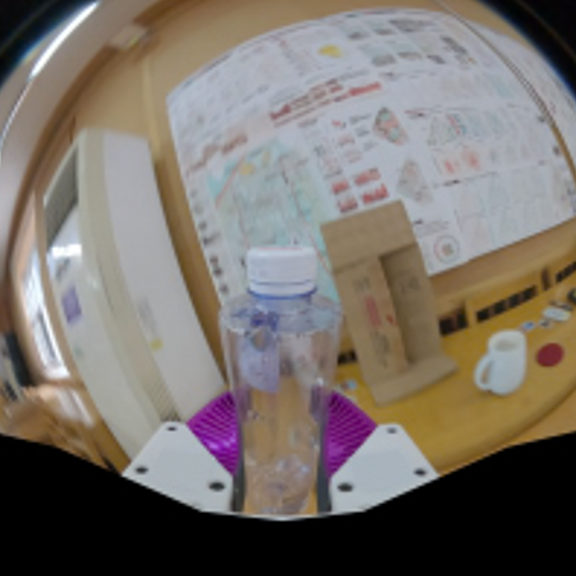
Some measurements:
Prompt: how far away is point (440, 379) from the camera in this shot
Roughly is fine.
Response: 47 centimeters

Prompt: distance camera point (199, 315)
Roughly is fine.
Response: 96 centimeters

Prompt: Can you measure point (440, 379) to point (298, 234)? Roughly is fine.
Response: 58 centimeters

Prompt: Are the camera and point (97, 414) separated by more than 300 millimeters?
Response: yep

